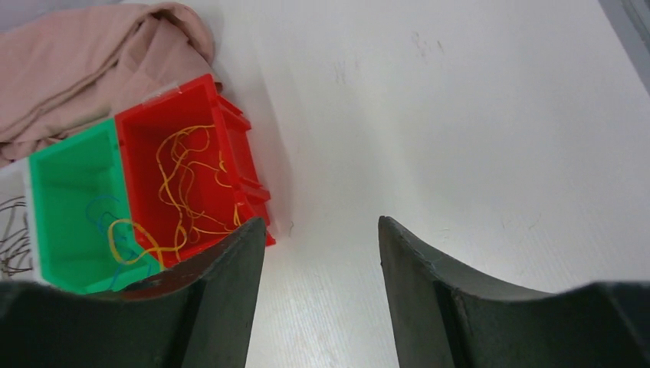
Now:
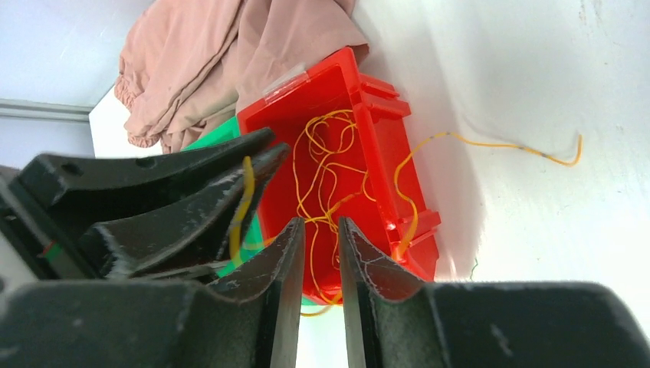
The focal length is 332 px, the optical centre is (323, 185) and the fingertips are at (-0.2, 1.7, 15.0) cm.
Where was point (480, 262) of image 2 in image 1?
[294, 224]
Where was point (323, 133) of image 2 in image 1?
[185, 140]
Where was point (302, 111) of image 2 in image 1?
[170, 123]
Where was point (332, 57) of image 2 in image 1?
[198, 79]
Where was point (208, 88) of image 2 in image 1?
[78, 102]
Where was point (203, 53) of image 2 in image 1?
[79, 71]
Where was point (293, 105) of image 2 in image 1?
[165, 115]
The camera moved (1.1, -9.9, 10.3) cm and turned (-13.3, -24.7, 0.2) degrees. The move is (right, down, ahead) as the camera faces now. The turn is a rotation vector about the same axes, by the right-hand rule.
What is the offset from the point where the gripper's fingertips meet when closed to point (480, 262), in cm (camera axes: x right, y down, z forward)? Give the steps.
In image 1: (294, 224)
Lens distortion: small
Without the rotation = (294, 224) rotated by (13.3, 24.7, -0.2) degrees = (443, 145)
Disparity in y = 145 - 262 = -117 px
Pixels from centre = 145 - 185 = -40 px
Depth = (focal length × move down - pixels from centre × move ahead) / disparity = (332 × (-9.9) - (-40) × 10.3) / (-117) = (-3286.8 - (-412)) / (-117) = -2874.8 / (-117) = 24.6 cm
Right of the camera = (x - centre x) × depth / focal length = (480 - 323) × 24.6 / 332 = 11.6 cm
Down from the camera = (y - centre y) × depth / focal length = (262 - 185) × 24.6 / 332 = 5.7 cm
Offset = (right, down, depth) - fingertips = (11.6, 5.7, 24.6) - (-0.2, 1.7, 15.0) = (11.8, 4.0, 9.6) cm
Between the fingers? no
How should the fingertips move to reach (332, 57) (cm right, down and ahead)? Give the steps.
In image 1: (198, 79)
Lens distortion: small
Without the rotation = (198, 79) rotated by (13.3, 24.7, -0.2) degrees = (342, -4)
Disparity in y = -4 - 57 = -61 px
Pixels from centre = -4 - 185 = -189 px
Depth = (focal length × move down - pixels from centre × move ahead) / disparity = (332 × (-9.9) - (-189) × 10.3) / (-61) = (-3286.8 - (-1946.7)) / (-61) = -1340.1 / (-61) = 22.0 cm
Right of the camera = (x - centre x) × depth / focal length = (332 - 323) × 22.0 / 332 = 0.6 cm
Down from the camera = (y - centre y) × depth / focal length = (57 - 185) × 22.0 / 332 = -8.5 cm
Offset = (right, down, depth) - fingertips = (0.6, -8.5, 22.0) - (-0.2, 1.7, 15.0) = (0.8, -10.2, 7.0) cm
Between the fingers? no
